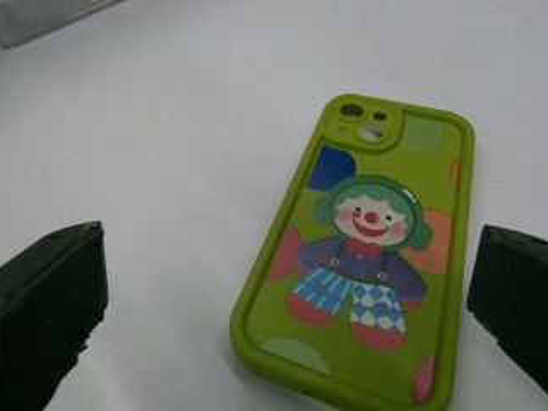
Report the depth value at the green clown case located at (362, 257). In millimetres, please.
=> 148 mm.
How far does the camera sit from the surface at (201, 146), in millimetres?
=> 205 mm.
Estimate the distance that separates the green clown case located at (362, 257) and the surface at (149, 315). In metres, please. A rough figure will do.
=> 0.09 m.
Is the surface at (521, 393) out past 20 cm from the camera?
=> No.
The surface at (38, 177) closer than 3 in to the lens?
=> No.
